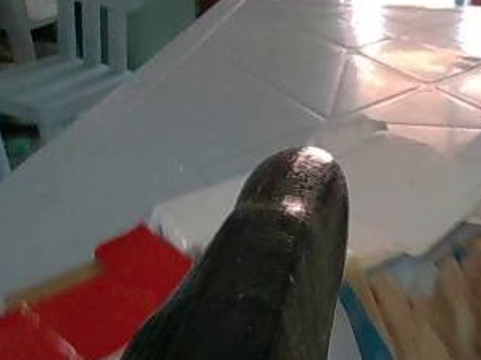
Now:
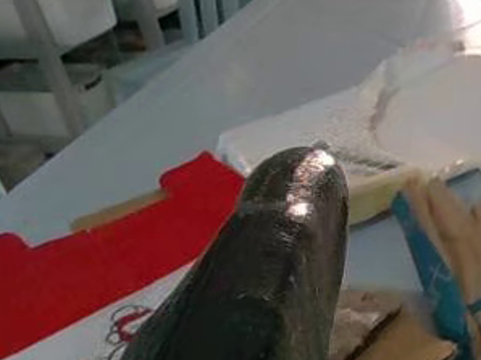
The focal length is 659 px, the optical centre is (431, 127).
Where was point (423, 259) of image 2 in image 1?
[369, 349]
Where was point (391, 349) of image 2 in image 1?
out of view
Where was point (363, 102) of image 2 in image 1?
hidden
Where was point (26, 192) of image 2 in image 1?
out of view
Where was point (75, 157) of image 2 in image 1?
out of view
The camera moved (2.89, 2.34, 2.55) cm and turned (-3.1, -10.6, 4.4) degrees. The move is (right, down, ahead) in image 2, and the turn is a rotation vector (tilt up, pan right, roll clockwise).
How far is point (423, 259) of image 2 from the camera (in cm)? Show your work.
Match in image 1: (369, 349)
Lens distortion: small
Corrected for the turn = (369, 349) rotated by (3.1, 10.6, -4.4) degrees = (507, 310)
Parallax in x = 507 - 423 = 84 px
Pixels from centre = 507 - 431 = 76 px
Depth = (focal length · move right - pixels from centre · move ahead) / parallax = (659 · 2.89 - 76 · 2.55) / 84 = (1904.51 - 193.8) / 84 = 1710.71 / 84 = 20.4 cm
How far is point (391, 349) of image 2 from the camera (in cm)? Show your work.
Match in image 1: out of view, so can't triangulate
Depth by eye ≈ 17.3 cm
